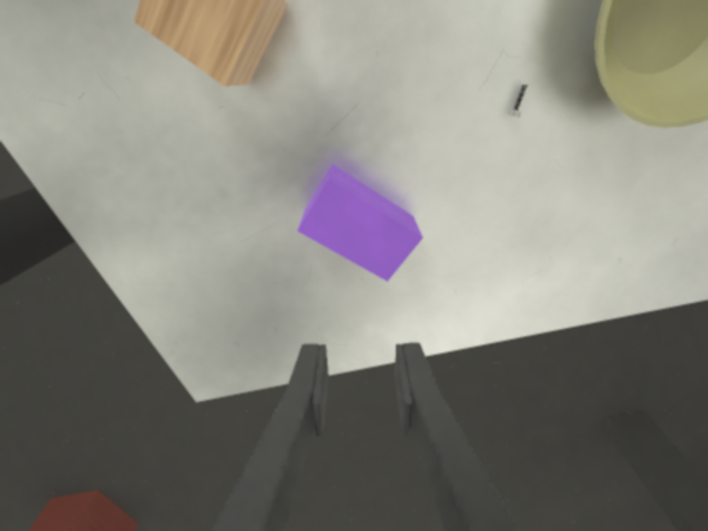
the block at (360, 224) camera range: 21.5 cm
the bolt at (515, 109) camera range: 21.4 cm
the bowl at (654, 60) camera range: 20.2 cm
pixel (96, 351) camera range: 139.5 cm
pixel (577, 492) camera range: 196.2 cm
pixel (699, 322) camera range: 134.4 cm
